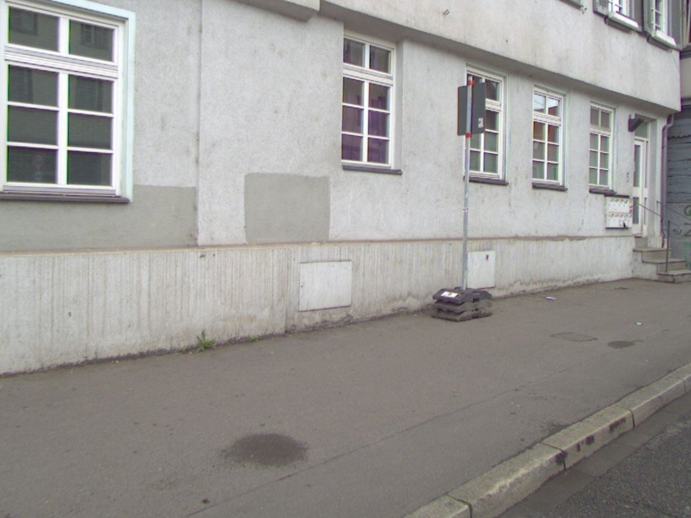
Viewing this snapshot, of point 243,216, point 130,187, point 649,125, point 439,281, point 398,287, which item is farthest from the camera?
point 649,125

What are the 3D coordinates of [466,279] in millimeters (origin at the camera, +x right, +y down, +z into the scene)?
(1713, 278, 8979)

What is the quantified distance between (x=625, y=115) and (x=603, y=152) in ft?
3.58

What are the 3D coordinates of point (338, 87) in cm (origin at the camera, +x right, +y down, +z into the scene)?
(-9, -197, 716)

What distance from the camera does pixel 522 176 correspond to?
33.3ft

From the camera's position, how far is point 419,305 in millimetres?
8242

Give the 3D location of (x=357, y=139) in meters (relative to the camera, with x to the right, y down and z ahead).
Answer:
(0.15, -1.52, 7.95)

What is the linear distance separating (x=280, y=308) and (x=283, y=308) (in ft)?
0.18

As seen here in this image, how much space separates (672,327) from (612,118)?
19.9 ft

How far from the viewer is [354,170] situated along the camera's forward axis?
740 centimetres

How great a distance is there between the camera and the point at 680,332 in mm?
7452

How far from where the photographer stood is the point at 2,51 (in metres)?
4.63

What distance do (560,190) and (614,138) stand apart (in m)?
2.57

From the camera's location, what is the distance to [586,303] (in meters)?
9.45

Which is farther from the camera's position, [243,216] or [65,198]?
[243,216]

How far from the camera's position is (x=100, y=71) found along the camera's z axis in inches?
206

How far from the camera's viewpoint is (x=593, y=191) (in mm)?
11817

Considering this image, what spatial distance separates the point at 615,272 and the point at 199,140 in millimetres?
9570

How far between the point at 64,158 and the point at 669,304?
8706 millimetres

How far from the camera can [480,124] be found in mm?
9386

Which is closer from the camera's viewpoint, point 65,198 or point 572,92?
point 65,198

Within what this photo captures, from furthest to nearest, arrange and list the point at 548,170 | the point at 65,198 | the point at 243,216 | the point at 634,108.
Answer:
1. the point at 634,108
2. the point at 548,170
3. the point at 243,216
4. the point at 65,198

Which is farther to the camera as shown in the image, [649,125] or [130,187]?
[649,125]
